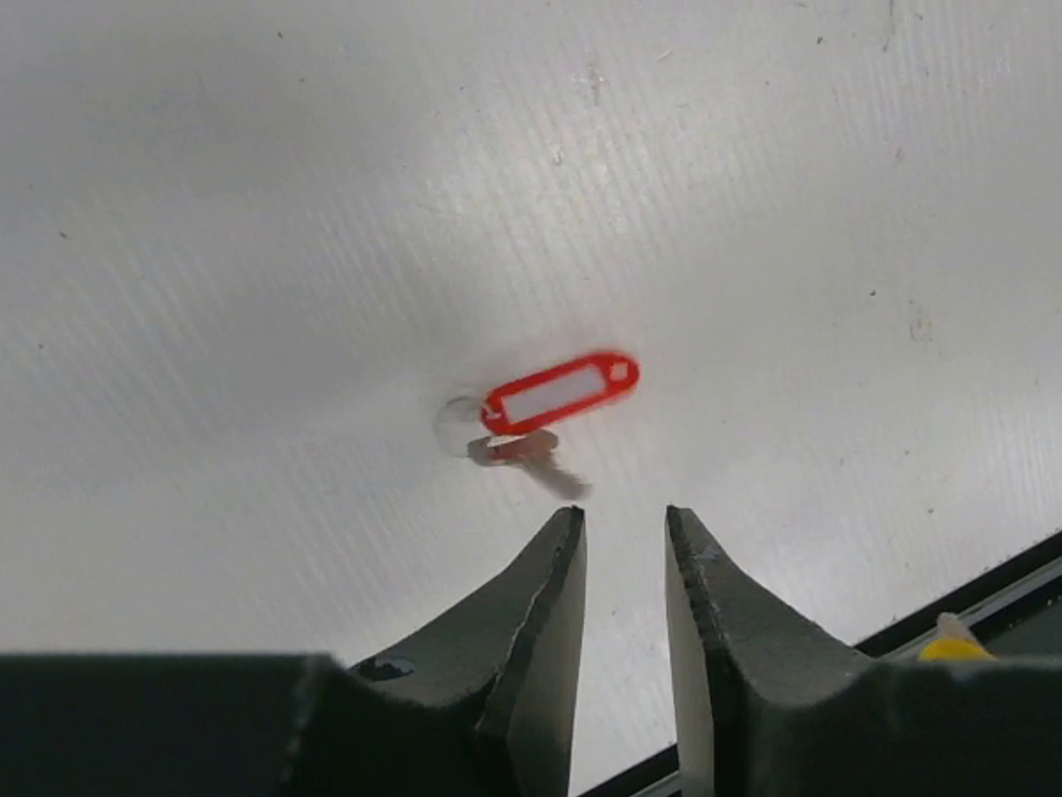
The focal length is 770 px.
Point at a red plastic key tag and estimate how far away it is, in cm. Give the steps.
Location: (568, 387)
Endpoints: (482, 421), (635, 363)
Size in the image = sqrt((635 - 482)^2 + (421 - 363)^2) = 164 px
Physical size ≈ 5.0 cm
Distance from the camera = focal length * physical size / size in the image = 770 * 5.0 / 164 = 23.5 cm
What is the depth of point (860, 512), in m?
0.28
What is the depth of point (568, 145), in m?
0.21
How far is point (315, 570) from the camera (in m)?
0.23
